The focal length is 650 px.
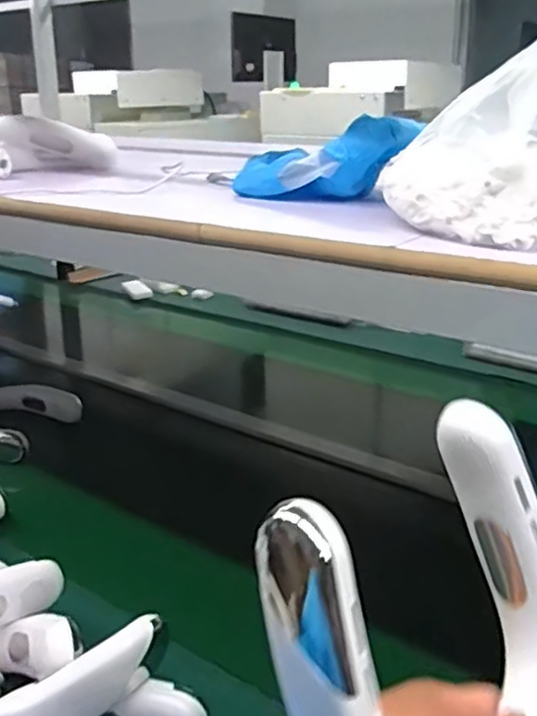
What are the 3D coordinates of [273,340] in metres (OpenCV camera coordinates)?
(0.016, -0.057, 1.875)

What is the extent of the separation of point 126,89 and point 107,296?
0.887 m

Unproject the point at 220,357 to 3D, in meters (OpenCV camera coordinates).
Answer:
(-0.183, -0.013, 2.535)

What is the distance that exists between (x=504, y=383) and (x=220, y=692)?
1.030 meters

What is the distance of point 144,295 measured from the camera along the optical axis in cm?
198.1

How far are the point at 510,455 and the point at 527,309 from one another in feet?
4.006

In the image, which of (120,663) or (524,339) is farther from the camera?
(524,339)

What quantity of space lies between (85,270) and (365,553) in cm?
140.8

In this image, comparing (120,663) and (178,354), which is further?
(178,354)

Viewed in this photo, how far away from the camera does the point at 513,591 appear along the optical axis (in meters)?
0.425

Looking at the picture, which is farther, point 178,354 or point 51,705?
point 178,354

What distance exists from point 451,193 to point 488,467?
19.7cm

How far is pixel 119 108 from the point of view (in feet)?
8.029

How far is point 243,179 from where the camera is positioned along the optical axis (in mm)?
704

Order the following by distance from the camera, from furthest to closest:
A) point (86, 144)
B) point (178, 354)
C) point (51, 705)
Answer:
point (178, 354), point (86, 144), point (51, 705)

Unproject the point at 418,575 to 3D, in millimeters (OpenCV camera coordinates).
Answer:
(223, 317, 996)

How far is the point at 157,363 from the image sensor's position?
2.511 meters

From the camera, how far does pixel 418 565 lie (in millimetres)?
1003

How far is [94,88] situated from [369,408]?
1.547m

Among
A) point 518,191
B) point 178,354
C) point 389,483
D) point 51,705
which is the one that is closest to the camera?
point 518,191

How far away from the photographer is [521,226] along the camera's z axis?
430 millimetres

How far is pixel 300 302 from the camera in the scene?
178.9cm

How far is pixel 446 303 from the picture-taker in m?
1.610
